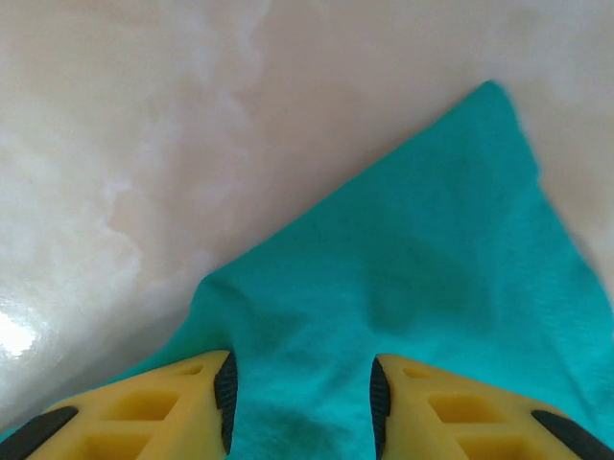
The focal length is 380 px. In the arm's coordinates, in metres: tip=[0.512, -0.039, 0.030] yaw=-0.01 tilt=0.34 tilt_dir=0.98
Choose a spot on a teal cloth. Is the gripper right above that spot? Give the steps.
Teal cloth: at (439, 261)
Where the gripper would land: (297, 354)
Gap right in the picture ≈ 0.039 m
Gap up in the picture ≈ 0.025 m
Picture right, in the arm's axes = (cos(yaw), sin(yaw)) = (cos(-0.01), sin(-0.01)) = (1.000, -0.010)
Picture up, in the arm's axes = (-sin(yaw), cos(yaw)) = (0.010, 1.000)
Move = gap right × picture right + gap up × picture up = 0.039 × (1.000, -0.010) + 0.025 × (0.010, 1.000) = (0.039, 0.025) m
Target = tip + move = (0.512, -0.039) + (0.039, 0.025) = (0.551, -0.014) m
Distance to move = √(0.039² + 0.025²) = 0.046 m
Lined up (within 0.02 m)? 0.046 ≥ 0.02, so no
